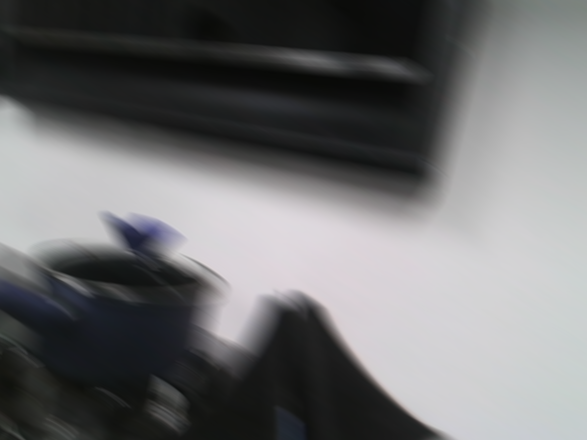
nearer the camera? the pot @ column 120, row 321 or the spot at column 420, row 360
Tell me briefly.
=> I'd say the pot @ column 120, row 321.
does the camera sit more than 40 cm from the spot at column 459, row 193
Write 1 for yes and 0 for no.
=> 1
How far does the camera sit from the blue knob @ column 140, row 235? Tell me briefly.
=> Around 43.1 cm.
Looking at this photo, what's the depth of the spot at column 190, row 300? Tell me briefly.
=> Somewhere near 41.4 cm.
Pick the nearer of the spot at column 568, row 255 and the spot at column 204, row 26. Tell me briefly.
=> The spot at column 568, row 255 is closest.
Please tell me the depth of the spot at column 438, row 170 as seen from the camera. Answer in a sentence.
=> The camera is 55.8 cm from the spot at column 438, row 170.
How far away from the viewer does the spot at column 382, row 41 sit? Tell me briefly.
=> 56.7 cm from the camera.
